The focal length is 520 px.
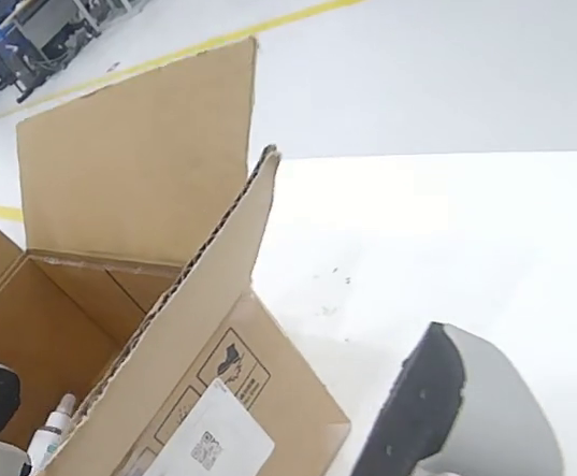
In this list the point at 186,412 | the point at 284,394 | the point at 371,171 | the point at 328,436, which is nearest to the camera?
the point at 186,412

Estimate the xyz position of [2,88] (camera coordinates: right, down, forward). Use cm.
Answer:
(-356.2, -193.3, 621.0)

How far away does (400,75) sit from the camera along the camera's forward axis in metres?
1.920

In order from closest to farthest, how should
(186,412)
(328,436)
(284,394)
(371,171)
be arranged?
(186,412)
(284,394)
(328,436)
(371,171)

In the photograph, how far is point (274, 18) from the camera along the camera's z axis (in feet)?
9.545

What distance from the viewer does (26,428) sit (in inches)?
15.75

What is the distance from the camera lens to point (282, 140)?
201.7 cm

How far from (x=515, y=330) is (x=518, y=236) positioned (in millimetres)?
83

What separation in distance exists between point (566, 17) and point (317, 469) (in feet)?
5.651

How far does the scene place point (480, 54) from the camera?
70.18 inches

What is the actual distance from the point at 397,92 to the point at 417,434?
1852 millimetres

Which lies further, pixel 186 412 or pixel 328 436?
pixel 328 436

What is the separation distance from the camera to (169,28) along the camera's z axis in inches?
156.24

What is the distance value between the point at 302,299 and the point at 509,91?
1312mm

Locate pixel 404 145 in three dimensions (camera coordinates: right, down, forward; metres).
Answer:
(0.313, -0.253, 1.638)

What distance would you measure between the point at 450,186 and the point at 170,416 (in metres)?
0.350

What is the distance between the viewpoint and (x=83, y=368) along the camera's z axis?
445mm

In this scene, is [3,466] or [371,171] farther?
[371,171]

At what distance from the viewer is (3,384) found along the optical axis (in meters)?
0.360

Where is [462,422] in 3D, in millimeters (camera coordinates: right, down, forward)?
(27, 29, 84)

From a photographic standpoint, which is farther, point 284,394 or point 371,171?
point 371,171

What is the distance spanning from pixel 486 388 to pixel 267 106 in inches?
88.61

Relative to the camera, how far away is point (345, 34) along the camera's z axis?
235.2cm
